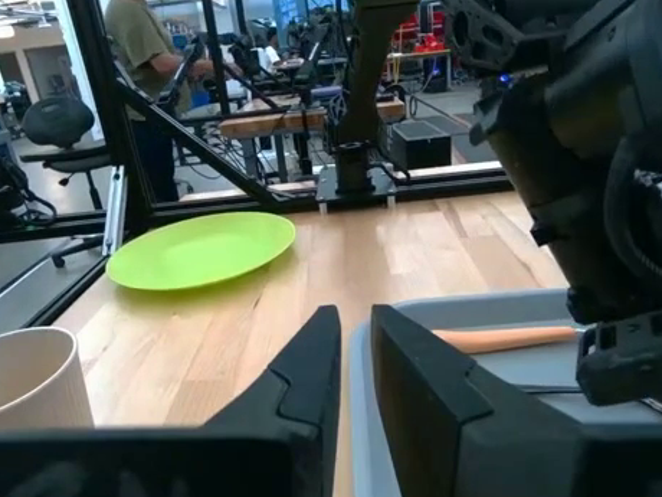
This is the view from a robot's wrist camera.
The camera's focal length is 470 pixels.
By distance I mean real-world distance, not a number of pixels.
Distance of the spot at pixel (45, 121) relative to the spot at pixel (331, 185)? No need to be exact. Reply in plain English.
2803 millimetres
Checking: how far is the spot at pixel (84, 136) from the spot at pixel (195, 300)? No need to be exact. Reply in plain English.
2966 millimetres or so.
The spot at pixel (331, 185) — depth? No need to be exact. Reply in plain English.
Roughly 788 millimetres from the viewpoint.
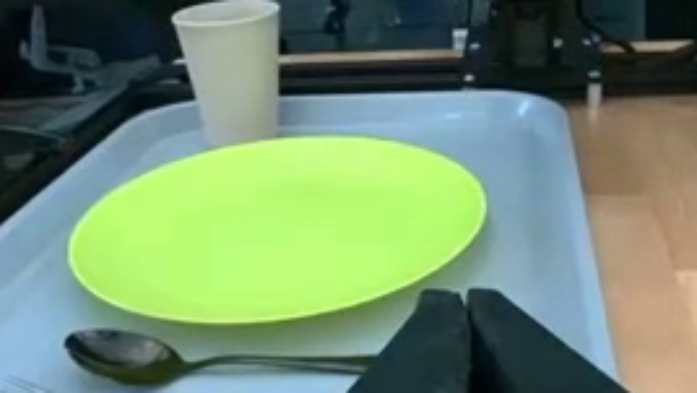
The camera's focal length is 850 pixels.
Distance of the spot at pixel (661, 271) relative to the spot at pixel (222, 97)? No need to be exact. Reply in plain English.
352 millimetres
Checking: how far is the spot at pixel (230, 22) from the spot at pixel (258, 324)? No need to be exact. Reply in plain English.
269 millimetres or so.
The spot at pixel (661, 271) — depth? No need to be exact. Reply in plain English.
Roughly 459 millimetres from the viewpoint.
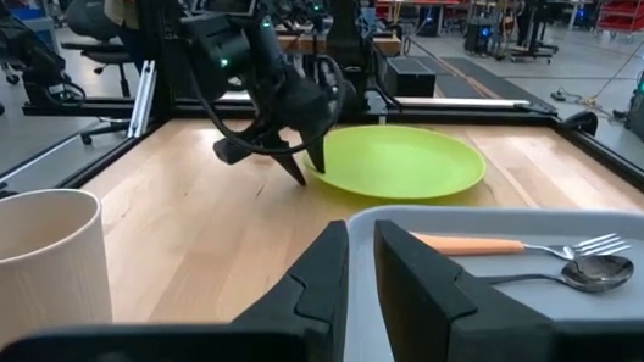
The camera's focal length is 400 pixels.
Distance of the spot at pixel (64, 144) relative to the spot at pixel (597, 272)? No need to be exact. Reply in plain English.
3530 millimetres
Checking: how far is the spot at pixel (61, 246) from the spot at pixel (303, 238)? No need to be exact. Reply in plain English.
226 millimetres or so.
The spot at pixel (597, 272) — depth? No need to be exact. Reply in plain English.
Roughly 334 millimetres from the viewpoint.
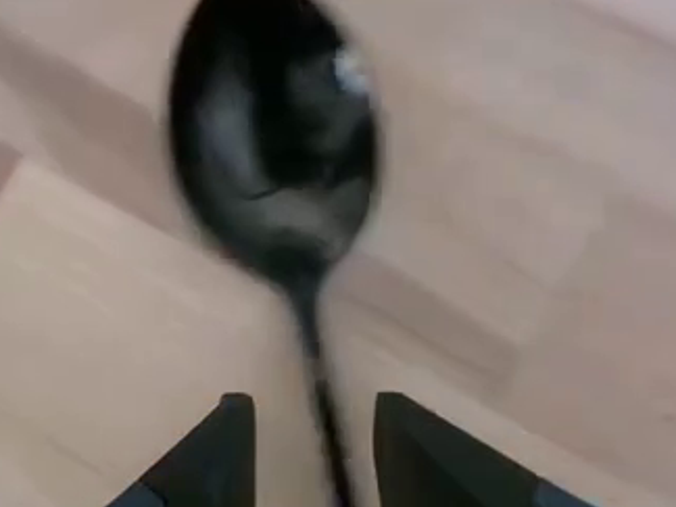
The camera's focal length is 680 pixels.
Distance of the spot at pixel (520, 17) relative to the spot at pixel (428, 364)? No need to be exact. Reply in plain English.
78 millimetres
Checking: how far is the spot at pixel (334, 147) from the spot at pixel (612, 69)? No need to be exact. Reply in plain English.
64 millimetres or so.
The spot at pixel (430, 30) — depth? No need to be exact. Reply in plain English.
Roughly 155 millimetres from the viewpoint.
